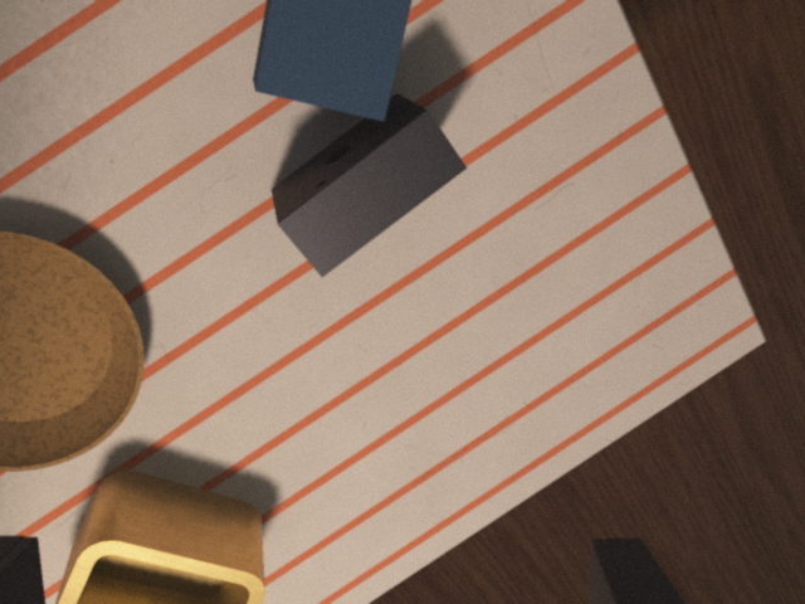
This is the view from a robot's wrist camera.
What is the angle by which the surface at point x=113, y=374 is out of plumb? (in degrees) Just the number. 43
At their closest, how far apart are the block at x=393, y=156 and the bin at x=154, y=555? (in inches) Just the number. 6.6
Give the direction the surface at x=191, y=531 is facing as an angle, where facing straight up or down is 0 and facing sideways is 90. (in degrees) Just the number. 90
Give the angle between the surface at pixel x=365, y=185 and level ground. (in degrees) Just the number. 0
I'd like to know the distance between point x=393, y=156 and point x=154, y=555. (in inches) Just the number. 9.4
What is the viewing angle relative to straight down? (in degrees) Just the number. 24
